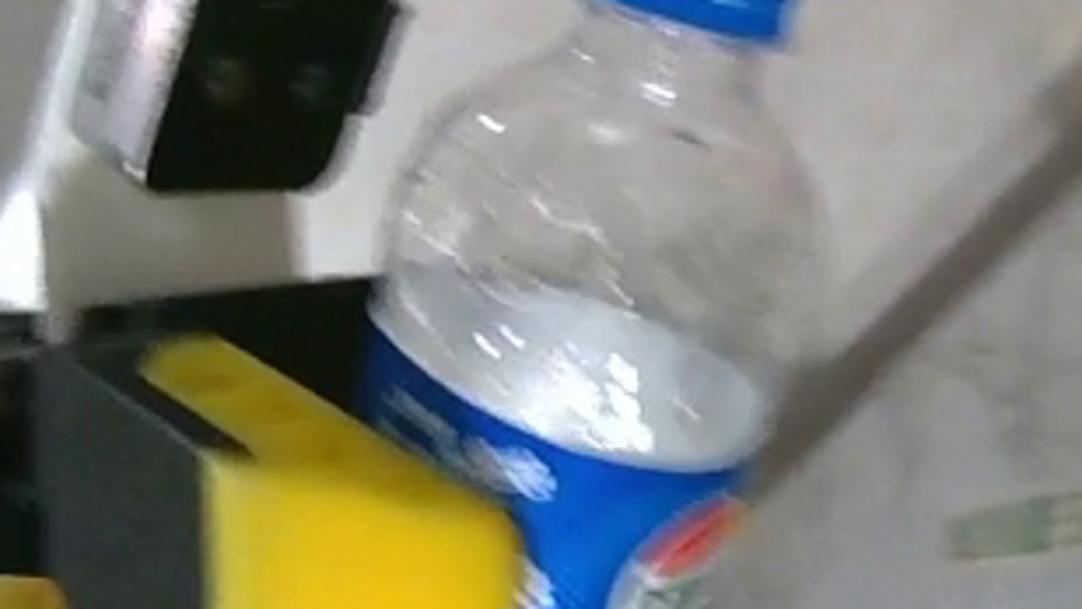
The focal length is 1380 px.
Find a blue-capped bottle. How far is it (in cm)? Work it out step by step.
Position in the image: (593, 306)
Endpoints: (367, 362), (747, 459)
Size in pixels = √((747 - 367)² + (459 - 362)²) = 392 px
Physical size ≈ 5.4 cm
Distance = focal length · physical size / size in pixels = 1380 · 5.4 / 392 = 19.0 cm
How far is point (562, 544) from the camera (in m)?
0.173
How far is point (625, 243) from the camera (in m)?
0.175
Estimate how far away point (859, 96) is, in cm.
76.8
